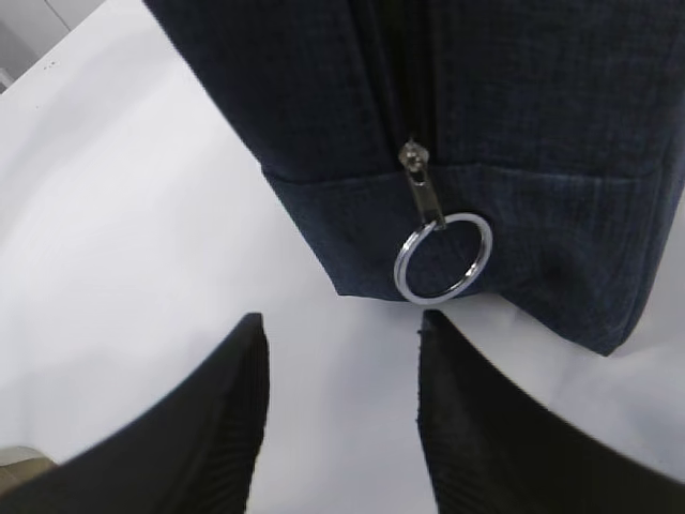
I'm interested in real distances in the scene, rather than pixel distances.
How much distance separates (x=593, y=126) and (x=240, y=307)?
0.622 feet

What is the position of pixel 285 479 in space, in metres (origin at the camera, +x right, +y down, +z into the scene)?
(-0.022, 0.088, 0.192)

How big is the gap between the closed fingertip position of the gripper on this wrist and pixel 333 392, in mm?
90

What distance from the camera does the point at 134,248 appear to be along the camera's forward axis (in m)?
0.321

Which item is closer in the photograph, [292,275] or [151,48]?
[292,275]

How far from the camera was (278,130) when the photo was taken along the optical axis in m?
0.119

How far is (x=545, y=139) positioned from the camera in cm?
10.8

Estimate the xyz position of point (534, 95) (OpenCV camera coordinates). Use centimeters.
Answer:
(3.6, -2.7, 10.1)

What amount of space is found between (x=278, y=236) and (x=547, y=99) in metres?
0.191

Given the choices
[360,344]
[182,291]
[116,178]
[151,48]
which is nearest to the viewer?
[360,344]

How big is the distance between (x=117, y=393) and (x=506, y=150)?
0.221m

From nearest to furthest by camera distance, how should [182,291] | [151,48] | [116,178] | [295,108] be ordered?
1. [295,108]
2. [182,291]
3. [116,178]
4. [151,48]

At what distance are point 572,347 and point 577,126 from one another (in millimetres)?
101

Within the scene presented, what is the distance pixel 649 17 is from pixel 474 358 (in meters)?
0.063

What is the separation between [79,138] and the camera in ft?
1.507

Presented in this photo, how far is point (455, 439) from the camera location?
87 mm

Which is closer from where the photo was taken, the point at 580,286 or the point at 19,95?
the point at 580,286

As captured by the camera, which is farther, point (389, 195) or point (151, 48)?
point (151, 48)

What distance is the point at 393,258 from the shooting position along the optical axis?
0.158m

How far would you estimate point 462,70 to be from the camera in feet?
0.336

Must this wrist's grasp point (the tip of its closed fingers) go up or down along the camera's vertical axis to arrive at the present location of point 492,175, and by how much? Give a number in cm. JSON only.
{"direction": "up", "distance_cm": 4.0}

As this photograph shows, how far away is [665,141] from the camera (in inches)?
3.96

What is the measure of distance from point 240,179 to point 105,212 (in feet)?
0.367

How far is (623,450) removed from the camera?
0.155m

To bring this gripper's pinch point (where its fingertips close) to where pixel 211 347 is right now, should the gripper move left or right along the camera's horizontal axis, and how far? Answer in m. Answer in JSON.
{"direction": "left", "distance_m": 0.061}

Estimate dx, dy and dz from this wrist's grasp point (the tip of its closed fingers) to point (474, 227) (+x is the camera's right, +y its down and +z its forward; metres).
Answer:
(0.036, -0.028, 0.022)

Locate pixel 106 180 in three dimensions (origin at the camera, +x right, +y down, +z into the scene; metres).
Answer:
(-0.176, -0.042, 0.390)
